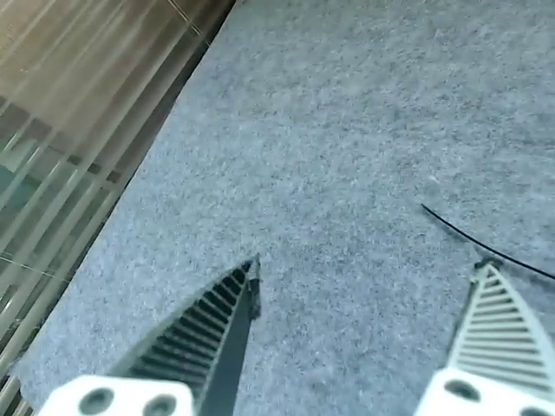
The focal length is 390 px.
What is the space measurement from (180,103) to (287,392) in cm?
33.6

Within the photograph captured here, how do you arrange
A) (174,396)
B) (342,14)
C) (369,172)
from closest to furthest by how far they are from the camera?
(174,396), (369,172), (342,14)

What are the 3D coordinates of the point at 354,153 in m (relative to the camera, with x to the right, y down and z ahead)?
(0.052, -0.037, 0.265)

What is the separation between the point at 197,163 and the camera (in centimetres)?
36.9

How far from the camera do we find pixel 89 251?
1.339ft

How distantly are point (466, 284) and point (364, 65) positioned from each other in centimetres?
18.2

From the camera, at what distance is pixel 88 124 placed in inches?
17.00

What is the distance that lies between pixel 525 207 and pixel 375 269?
7.9 cm

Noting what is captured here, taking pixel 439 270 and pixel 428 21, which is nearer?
pixel 439 270

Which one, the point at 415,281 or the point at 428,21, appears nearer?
the point at 415,281

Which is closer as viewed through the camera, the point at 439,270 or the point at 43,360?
the point at 439,270

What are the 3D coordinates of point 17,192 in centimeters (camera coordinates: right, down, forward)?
(-26.1, -1.5, 39.4)

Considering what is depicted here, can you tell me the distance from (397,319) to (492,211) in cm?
7.2

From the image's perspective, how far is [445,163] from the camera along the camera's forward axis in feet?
0.733

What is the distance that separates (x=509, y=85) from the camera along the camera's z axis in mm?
222

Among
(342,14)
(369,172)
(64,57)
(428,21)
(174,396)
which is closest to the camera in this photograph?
(174,396)

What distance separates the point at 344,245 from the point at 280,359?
7.7cm

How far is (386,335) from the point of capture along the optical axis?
0.200 m

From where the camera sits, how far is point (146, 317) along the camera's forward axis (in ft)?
1.015

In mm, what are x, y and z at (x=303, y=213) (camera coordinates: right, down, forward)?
(17, 4, 267)

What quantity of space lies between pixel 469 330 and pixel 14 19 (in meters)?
0.452

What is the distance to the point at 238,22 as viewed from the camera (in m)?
0.452

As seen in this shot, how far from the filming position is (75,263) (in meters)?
0.441
